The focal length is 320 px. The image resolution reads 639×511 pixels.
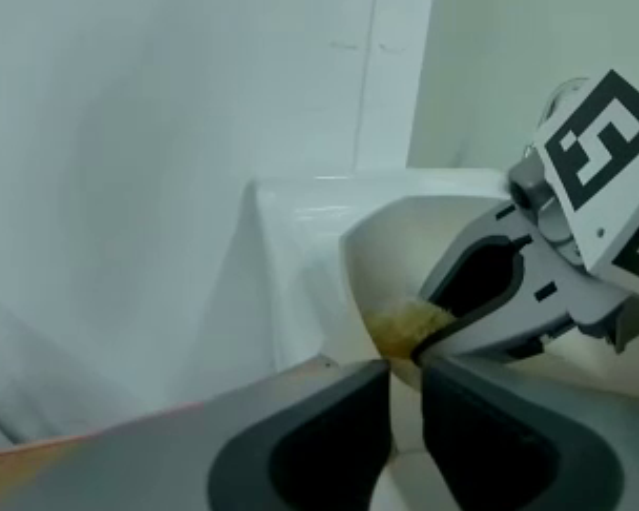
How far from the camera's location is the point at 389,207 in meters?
0.298

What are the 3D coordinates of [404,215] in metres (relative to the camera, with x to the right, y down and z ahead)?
(0.086, -0.040, 0.313)

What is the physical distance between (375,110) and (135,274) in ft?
1.555

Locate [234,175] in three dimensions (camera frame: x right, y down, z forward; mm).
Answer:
(-130, -115, 474)

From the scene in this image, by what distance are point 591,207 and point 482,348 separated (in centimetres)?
9.5

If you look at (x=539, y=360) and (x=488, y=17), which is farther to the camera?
(x=488, y=17)

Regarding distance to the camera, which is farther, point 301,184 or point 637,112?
point 301,184

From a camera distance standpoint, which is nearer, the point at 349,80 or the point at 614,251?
the point at 614,251

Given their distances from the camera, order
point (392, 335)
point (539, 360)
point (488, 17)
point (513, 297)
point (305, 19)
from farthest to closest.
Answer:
point (488, 17) > point (305, 19) > point (539, 360) > point (392, 335) > point (513, 297)

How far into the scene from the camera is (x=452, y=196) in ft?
1.094

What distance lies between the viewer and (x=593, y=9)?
51.3 centimetres

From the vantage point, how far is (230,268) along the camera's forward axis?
0.554m

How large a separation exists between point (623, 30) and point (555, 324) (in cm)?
123.0

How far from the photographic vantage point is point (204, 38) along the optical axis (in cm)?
36.4

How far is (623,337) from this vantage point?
0.111m

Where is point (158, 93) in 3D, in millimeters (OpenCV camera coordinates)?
(-227, -205, 391)

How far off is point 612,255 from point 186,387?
0.782 m

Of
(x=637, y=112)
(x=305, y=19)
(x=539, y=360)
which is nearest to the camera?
(x=637, y=112)

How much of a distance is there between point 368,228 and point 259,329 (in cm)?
43.1

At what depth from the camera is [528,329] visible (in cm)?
13.4

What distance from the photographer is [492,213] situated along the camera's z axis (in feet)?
0.598

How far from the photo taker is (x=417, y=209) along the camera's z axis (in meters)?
0.321

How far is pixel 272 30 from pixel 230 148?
0.574ft
